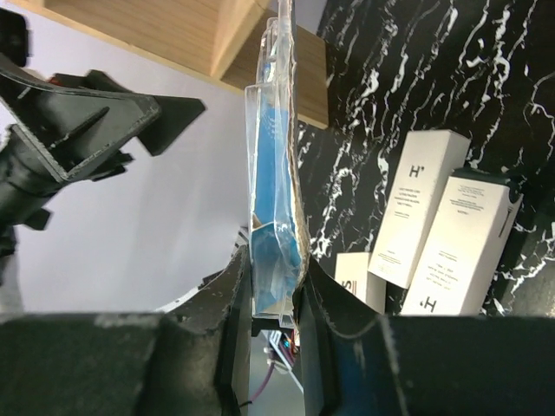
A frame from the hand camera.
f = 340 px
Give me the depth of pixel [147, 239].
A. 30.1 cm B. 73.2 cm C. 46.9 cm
B
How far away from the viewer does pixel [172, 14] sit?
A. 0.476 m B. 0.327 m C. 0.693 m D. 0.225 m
A
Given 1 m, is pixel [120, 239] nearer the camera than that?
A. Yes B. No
A
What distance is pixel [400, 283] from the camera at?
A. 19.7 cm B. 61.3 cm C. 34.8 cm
C
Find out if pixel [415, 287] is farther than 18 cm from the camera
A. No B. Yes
B
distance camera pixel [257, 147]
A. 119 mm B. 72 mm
A
